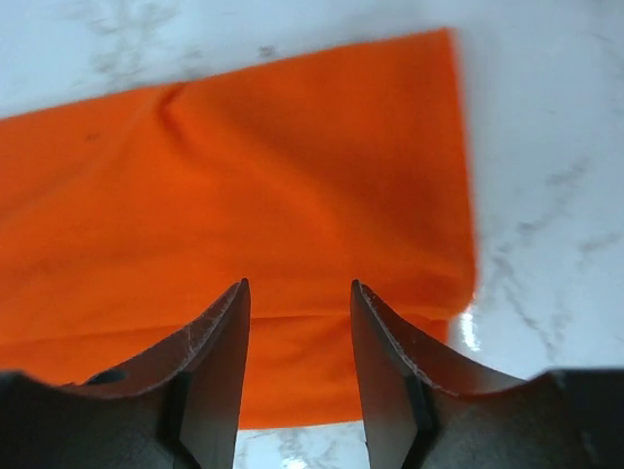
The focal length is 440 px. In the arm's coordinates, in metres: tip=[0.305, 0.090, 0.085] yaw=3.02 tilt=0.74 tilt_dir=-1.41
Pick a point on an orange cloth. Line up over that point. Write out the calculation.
Orange cloth: at (302, 176)
Going straight down, the gripper lands at: (333, 254)
Gap right in the image ≈ -0.015 m
Gap up in the image ≈ 0.038 m
Image right, in the arm's axes = (cos(yaw), sin(yaw)) = (cos(3.02), sin(3.02)) = (-0.993, 0.121)
Image up, in the arm's axes = (-sin(yaw), cos(yaw)) = (-0.121, -0.993)
Move = gap right · image right + gap up · image up = -0.015 · (-0.993, 0.121) + 0.038 · (-0.121, -0.993) = (0.010, -0.040) m
Goal = tip + move = (0.305, 0.090) + (0.010, -0.040) = (0.315, 0.050) m
Distance to move = √(0.010² + (-0.040)²) = 0.041 m
Lined up before the move (within 0.02 m)? 0.041 ≥ 0.02, so no
